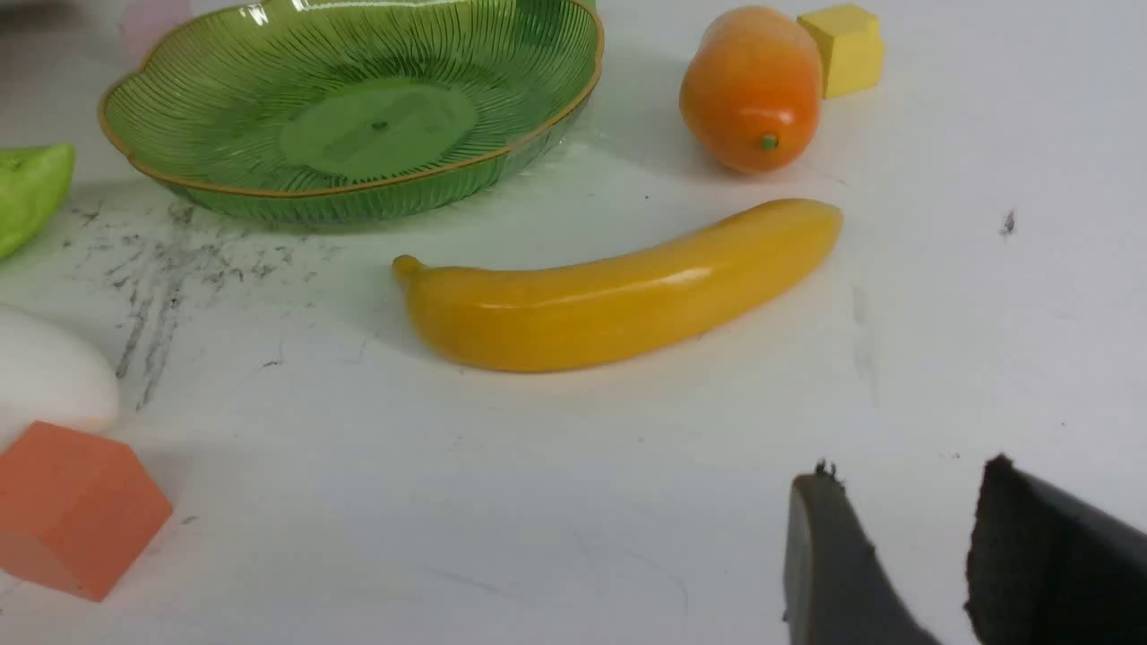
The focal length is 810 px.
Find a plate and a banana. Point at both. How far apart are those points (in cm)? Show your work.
Plate: at (269, 108), depth ≈ 45.7 cm
Banana: at (618, 290), depth ≈ 28.6 cm
Gap in the image plane ≈ 22.0 cm
Depth gap = 45.7 − 28.6 = 17.1 cm
Straight-line distance = √(gap in the image plane² + depth gap²) = √(22.0² + 17.1²) = 27.9 cm
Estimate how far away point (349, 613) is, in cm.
23.7
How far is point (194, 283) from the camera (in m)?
0.35
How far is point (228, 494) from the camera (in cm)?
27.1
